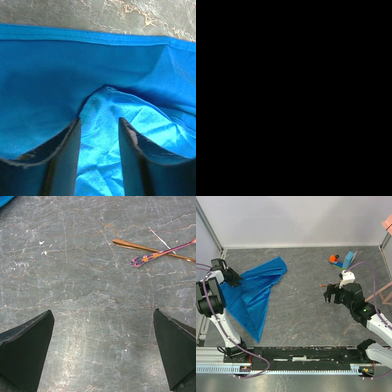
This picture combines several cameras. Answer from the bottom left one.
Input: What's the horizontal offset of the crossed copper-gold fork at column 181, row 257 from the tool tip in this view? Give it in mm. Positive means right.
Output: +130
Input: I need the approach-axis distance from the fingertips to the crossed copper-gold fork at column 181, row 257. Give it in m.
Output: 0.152
